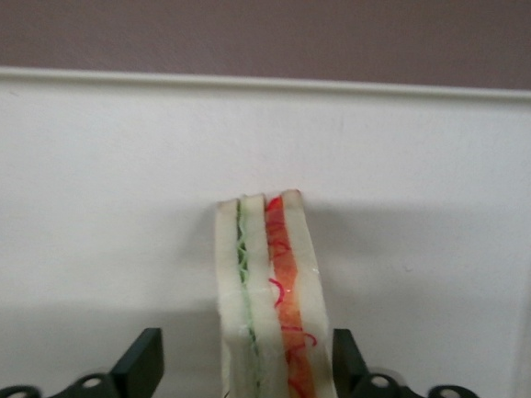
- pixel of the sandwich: column 272, row 322
